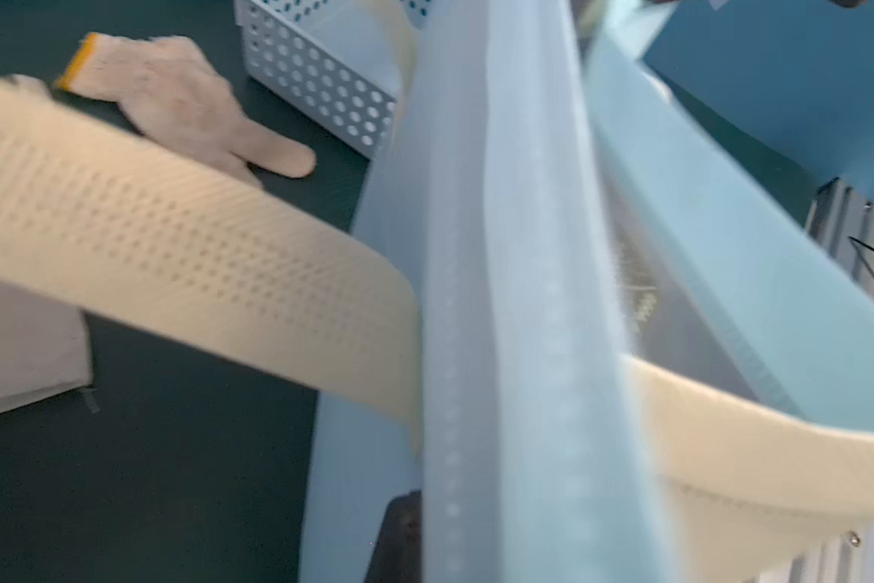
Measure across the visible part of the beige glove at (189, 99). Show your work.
True span ≈ 20.1 cm
Endpoints: (84, 40), (312, 169)
Span in pixels = √((312 - 84)² + (169 - 40)²) = 262 px
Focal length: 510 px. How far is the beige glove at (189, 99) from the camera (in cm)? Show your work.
Depth = focal length × true span / span in pixels = 510 × 20.1 / 262 = 39.1 cm
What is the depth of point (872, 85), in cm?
57.9
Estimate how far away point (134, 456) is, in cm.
27.4
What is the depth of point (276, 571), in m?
0.27
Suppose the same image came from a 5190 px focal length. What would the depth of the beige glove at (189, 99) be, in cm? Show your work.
Depth = focal length × true span / span in pixels = 5190 × 20.1 / 262 = 398.2 cm
